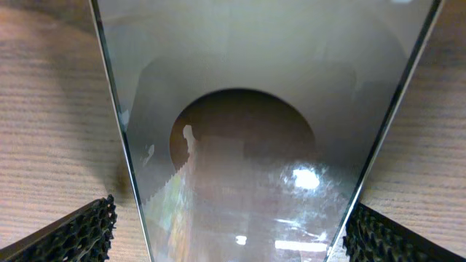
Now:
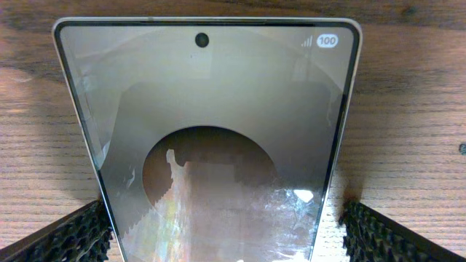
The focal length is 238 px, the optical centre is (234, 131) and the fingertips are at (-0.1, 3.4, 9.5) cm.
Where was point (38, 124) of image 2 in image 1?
[60, 77]
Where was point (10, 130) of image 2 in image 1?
[32, 82]
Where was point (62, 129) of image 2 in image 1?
[86, 85]
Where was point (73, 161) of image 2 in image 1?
[95, 121]
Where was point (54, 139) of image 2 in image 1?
[77, 95]
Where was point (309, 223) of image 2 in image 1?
[341, 203]
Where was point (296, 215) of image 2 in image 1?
[329, 194]
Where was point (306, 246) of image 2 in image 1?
[333, 226]
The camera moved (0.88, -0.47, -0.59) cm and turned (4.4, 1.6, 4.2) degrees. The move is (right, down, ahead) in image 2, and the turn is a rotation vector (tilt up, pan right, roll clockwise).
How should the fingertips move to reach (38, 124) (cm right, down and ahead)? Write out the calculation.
In image 1: (60, 77)
Lens distortion: small
Corrected for the turn = (60, 77) rotated by (-4.4, -1.6, -4.2) degrees = (49, 108)
Parallax in y = 108 - 124 = -16 px
Pixels from centre = 108 - 131 = -23 px
Depth = (focal length * move down - pixels from centre * move ahead) / parallax = (238 * (-0.47) - (-23) * (-0.59)) / (-16) = (-111.86 - 13.57) / (-16) = -125.43 / (-16) = 7.8 cm
Right of the camera = (x - centre x) * depth / focal length = (38 - 234) * 7.8 / 238 = -6.4 cm
Down from the camera = (y - centre y) * depth / focal length = (124 - 131) * 7.8 / 238 = -0.2 cm
From the fingertips = (right, down, depth) - fingertips = (-6.4, -0.2, 7.8) - (-0.1, 3.4, 9.5) = (-6.3, -3.6, -1.7) cm
If I closed now, would that point be between the fingertips? no
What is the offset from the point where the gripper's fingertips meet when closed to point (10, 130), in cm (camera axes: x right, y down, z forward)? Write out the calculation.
In image 1: (32, 82)
Lens distortion: small
Corrected for the turn = (32, 82) rotated by (-4.4, -1.6, -4.2) degrees = (20, 115)
Parallax in y = 115 - 130 = -15 px
Pixels from centre = 115 - 131 = -16 px
Depth = (focal length * move down - pixels from centre * move ahead) / parallax = (238 * (-0.47) - (-16) * (-0.59)) / (-15) = (-111.86 - 9.44) / (-15) = -121.3 / (-15) = 8.1 cm
Right of the camera = (x - centre x) * depth / focal length = (10 - 234) * 8.1 / 238 = -7.6 cm
Down from the camera = (y - centre y) * depth / focal length = (130 - 131) * 8.1 / 238 = 0.0 cm
From the fingertips = (right, down, depth) - fingertips = (-7.6, 0.0, 8.1) - (-0.1, 3.4, 9.5) = (-7.5, -3.4, -1.4) cm
If I closed now, would that point be between the fingertips? no
